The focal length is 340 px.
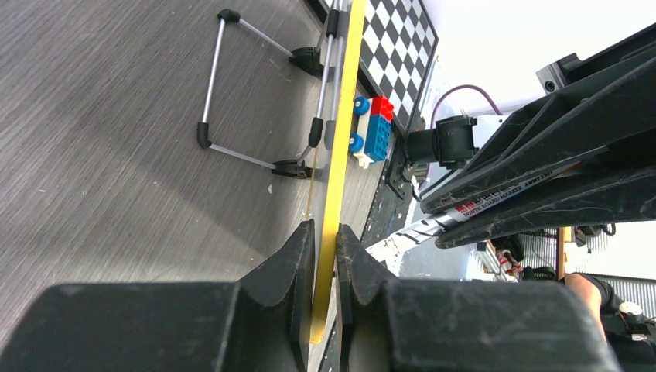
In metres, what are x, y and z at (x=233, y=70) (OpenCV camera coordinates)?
(-0.103, -0.129, 0.363)

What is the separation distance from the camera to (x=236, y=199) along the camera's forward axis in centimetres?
35.9

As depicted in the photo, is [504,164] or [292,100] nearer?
[504,164]

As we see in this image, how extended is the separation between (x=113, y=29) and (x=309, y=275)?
286mm

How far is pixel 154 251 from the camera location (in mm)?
293

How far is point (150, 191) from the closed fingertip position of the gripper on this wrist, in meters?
0.211

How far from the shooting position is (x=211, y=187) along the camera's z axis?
0.337 meters

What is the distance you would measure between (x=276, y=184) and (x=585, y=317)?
38.0cm

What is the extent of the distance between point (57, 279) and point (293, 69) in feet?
1.086

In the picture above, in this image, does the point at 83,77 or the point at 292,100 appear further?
the point at 292,100

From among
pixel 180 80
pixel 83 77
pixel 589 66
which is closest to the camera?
pixel 589 66

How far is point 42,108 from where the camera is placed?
0.239m

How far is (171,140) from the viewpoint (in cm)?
30.9

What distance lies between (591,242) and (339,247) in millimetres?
4229

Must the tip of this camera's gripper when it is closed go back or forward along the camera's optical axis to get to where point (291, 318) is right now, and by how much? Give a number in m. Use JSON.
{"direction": "back", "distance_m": 0.077}

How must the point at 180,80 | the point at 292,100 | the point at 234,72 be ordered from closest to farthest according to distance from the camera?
the point at 180,80, the point at 234,72, the point at 292,100

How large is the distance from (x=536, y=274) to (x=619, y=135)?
3.997 metres

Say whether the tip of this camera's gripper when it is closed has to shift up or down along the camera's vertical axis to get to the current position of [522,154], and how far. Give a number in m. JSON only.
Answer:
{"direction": "up", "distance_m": 0.031}

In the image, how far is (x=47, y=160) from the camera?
240 mm

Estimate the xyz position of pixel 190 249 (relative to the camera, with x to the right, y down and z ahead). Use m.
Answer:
(-0.131, 0.059, 0.318)

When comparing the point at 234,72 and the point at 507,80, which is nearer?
the point at 234,72

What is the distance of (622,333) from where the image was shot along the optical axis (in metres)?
1.011

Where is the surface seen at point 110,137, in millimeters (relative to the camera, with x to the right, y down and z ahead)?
(-178, -41, 271)

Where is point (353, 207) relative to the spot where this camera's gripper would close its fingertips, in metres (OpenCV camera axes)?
(0.042, 0.012, 0.369)

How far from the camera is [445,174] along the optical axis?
0.746 meters

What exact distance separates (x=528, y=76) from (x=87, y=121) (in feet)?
2.844

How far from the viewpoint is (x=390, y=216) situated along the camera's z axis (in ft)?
1.954
